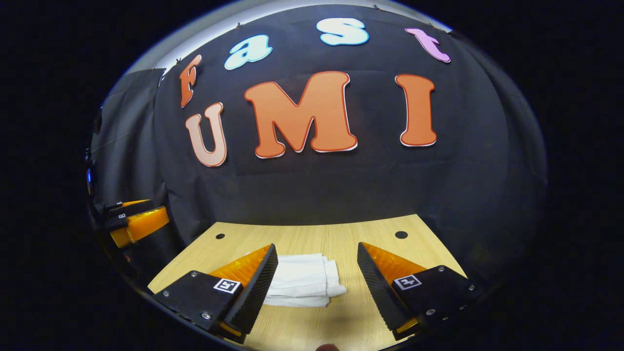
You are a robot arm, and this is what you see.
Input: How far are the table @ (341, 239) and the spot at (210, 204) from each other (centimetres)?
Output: approx. 76.5 cm
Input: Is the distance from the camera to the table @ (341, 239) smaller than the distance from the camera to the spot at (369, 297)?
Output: no
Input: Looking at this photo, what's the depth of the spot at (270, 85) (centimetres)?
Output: approx. 45.1 cm
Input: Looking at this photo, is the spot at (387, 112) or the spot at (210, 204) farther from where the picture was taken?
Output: the spot at (210, 204)
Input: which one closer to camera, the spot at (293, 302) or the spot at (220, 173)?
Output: the spot at (293, 302)
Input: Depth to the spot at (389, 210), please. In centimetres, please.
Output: approx. 60.5 cm
